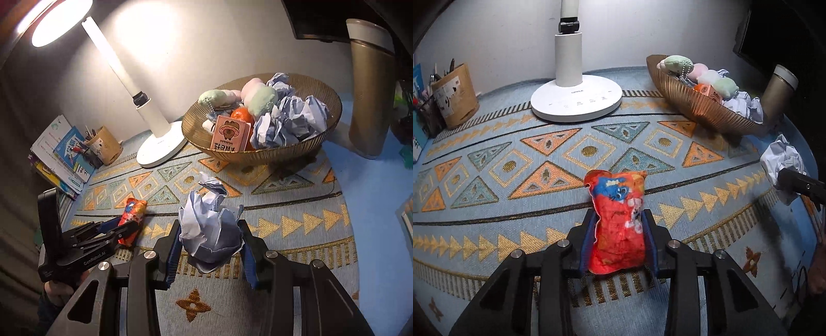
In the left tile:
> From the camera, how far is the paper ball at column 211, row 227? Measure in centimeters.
Approximately 9.8 cm.
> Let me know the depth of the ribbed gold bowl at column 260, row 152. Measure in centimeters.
Approximately 14.6 cm.
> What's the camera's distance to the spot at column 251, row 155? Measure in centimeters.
Approximately 15.3 cm.
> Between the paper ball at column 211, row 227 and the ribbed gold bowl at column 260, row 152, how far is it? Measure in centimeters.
Approximately 9.0 cm.
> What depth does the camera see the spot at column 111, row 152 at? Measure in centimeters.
Approximately 47.6 cm.
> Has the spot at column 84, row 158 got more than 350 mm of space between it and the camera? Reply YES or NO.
YES.
